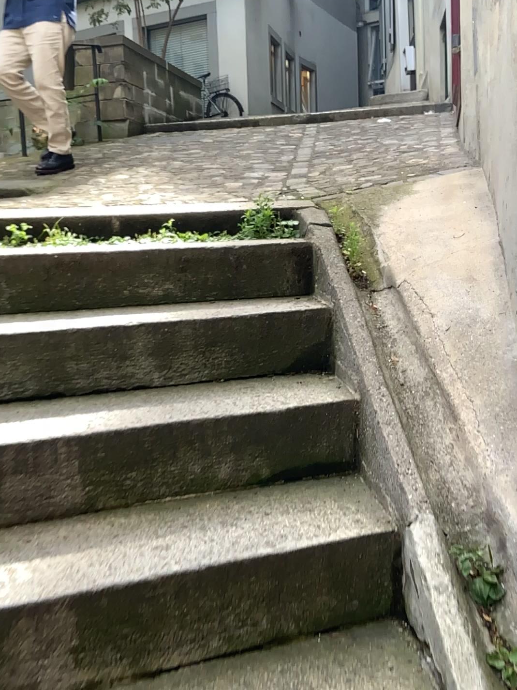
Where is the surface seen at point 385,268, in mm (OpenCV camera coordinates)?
(368, -221, 2262)

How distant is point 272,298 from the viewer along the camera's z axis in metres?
2.36

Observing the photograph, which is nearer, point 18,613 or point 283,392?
point 18,613

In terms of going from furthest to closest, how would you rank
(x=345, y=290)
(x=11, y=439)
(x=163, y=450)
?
(x=345, y=290)
(x=163, y=450)
(x=11, y=439)

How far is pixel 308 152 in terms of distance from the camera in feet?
13.4

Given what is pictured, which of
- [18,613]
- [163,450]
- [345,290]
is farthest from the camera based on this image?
[345,290]

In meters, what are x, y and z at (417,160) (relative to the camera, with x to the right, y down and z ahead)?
(0.71, -0.82, 3.44)

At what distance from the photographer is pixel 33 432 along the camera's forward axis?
1.62m

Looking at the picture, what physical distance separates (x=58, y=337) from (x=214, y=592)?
803mm

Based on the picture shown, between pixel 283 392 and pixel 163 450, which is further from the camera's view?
pixel 283 392

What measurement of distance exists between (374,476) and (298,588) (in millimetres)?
336

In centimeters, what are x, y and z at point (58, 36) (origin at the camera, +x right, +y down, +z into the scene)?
(-113, -174, 430)

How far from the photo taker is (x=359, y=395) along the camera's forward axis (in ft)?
6.13

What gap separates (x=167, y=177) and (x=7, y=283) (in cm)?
169

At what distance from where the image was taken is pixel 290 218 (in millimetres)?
2804

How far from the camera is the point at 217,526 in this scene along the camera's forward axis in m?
1.54

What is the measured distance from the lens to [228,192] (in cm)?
324

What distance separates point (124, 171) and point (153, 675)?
309cm

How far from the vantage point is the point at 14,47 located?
4.34m

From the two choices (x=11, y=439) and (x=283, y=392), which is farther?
(x=283, y=392)

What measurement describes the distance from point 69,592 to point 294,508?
509 mm

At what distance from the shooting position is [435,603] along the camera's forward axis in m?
1.38

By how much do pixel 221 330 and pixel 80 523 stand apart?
2.25 feet
